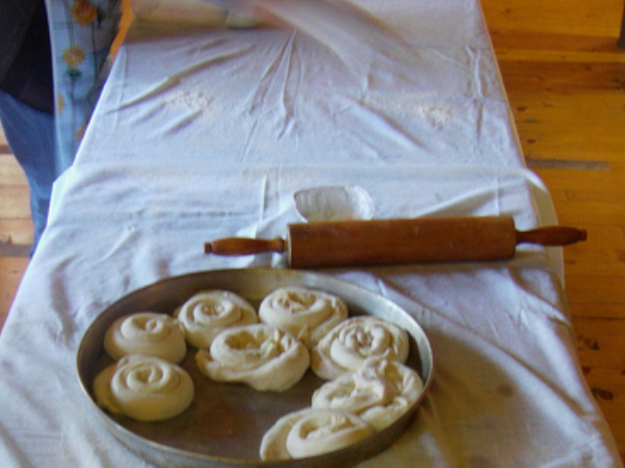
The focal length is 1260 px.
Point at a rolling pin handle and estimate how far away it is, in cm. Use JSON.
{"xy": [244, 245], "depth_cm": 147.1}
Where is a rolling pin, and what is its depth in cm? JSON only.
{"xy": [399, 240], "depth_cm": 147.7}
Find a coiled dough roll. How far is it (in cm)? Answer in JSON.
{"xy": [373, 392], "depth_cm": 127.3}
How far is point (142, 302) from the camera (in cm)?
139.5
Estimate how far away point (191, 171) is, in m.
1.68
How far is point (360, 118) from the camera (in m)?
1.84
